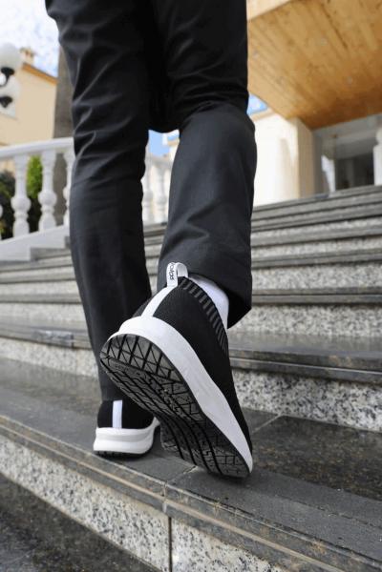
Is the white column at 47,191 less than 6000 mm away from where the picture was taken?

Yes

How far away does the black sneaker at 182,376 sit from the point where this was shot, in millimeters?

719

How far does the black sneaker at 182,376 sit from the white baluster at 20,196, in millimeters?

3788

Give me the depth of the spot at 214,369. (Unit: millimeters)

769

How much distance separates the camera from the spot at 133,98, in millimeters?

929

